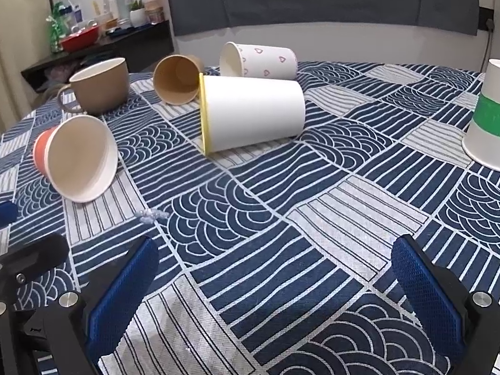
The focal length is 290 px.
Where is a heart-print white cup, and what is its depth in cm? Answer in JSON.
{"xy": [261, 61], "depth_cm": 35.1}
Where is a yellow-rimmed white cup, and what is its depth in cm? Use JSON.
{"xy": [251, 115], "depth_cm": 24.0}
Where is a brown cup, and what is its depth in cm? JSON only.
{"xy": [176, 79], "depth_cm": 39.9}
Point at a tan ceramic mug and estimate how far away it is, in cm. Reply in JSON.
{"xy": [100, 86], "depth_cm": 36.7}
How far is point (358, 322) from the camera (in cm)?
12.6
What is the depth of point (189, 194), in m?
0.22
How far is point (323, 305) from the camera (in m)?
0.14
